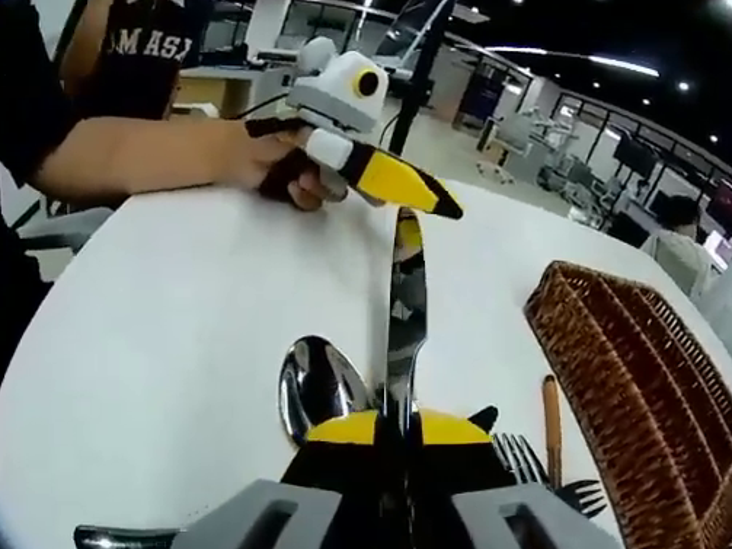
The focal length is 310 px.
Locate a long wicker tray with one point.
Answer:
[670,415]

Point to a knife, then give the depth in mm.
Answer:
(408, 299), 150 mm

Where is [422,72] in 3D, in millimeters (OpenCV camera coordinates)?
(118, -456, 575)

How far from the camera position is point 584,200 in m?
3.839

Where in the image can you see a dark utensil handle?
(124, 543)

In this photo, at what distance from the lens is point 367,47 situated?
4397 millimetres

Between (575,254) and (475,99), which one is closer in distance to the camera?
(575,254)

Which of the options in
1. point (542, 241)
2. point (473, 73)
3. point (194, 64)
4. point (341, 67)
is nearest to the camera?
point (341, 67)

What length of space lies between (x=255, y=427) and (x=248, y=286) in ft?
0.324

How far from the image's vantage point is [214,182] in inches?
11.48

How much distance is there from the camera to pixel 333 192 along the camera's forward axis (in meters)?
0.269

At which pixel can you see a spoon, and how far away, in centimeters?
[320, 379], 13.5 centimeters

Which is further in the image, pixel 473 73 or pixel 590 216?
pixel 473 73

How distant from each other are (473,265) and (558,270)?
0.094 m

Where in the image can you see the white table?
(160, 357)

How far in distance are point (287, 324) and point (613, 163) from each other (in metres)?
5.652

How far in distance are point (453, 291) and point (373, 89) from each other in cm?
19.1

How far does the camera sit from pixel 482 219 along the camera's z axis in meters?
0.402

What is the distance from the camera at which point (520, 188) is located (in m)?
3.695

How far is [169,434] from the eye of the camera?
10.9cm

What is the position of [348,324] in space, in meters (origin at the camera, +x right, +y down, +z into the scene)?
(-0.011, 0.032, 0.198)

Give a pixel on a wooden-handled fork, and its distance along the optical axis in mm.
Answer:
(550, 437), 149 mm

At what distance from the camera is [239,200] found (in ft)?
0.911
